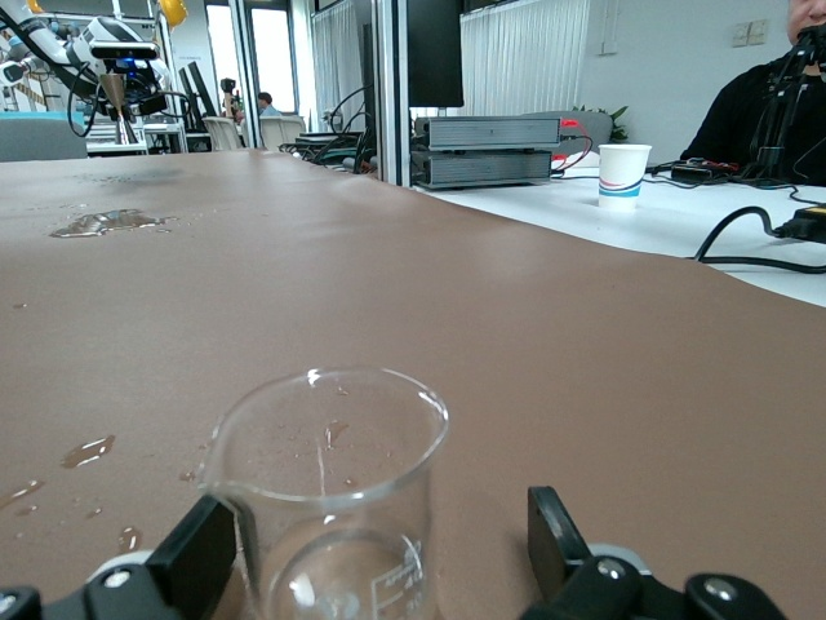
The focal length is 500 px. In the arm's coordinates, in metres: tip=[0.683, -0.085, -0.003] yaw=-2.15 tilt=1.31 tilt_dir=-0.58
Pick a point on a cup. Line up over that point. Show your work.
Cup: at (319, 461)
Where the gripper would land: (382, 494)
Error right in the image ≈ -0.025 m
Error up in the image ≈ 0.023 m
Image right, in the arm's axes = (cos(yaw), sin(yaw)) = (cos(-2.15), sin(-2.15)) = (-0.547, -0.837)
Image up, in the arm's axes = (-sin(yaw), cos(yaw)) = (0.837, -0.547)
Move = error right * image right + error up * image up = -0.025 * (-0.547, -0.837) + 0.023 * (0.837, -0.547) = (0.033, 0.008) m
Target = tip + move = (0.683, -0.085) + (0.033, 0.008) = (0.716, -0.077) m
Distance to move = sqrt(0.033^2 + 0.008^2) = 0.034 m
Lined up already (within 0.02 m)? 0.034 >= 0.02, so no
